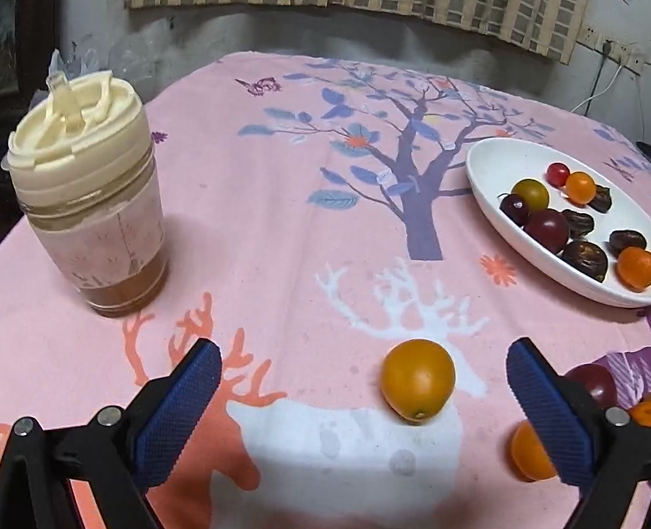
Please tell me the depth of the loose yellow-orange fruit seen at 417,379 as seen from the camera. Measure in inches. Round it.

Roughly 6 in.

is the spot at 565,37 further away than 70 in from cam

no

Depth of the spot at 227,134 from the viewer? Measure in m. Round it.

The camera is 0.34 m from the spot at 227,134.

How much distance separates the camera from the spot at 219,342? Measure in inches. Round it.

Roughly 7 in from the viewpoint.

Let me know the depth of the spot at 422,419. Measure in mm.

The depth is 150 mm.

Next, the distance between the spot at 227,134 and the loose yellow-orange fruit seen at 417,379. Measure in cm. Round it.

Best guess: 30 cm.

